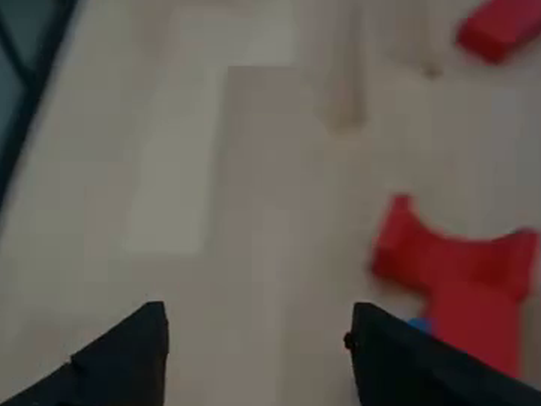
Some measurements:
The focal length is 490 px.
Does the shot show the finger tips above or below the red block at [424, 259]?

Below.

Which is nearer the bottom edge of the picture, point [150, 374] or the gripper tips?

Point [150, 374].

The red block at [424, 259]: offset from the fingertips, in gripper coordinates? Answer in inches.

3.3 in to the right, 1.1 in down, 4.0 in forward.

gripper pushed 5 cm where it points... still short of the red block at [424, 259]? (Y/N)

Y

